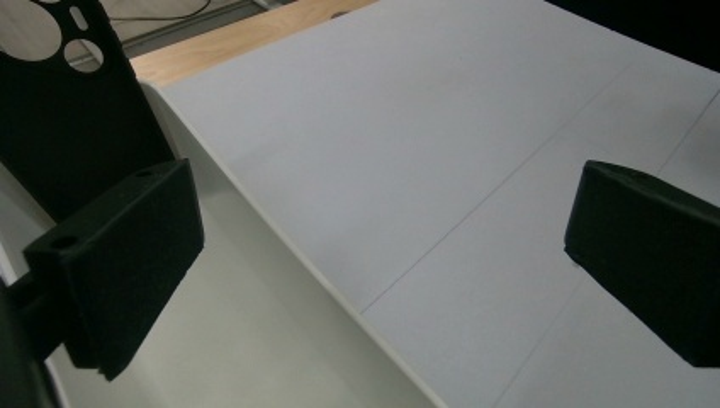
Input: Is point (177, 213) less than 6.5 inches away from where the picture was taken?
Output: Yes.
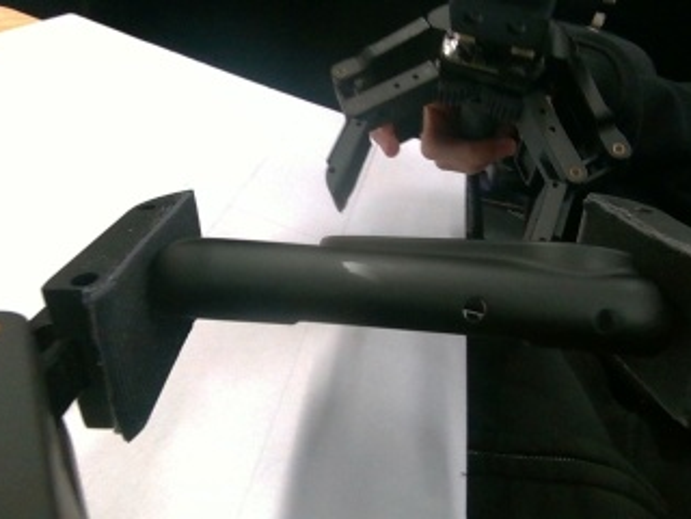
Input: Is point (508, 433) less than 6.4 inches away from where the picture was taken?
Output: No.
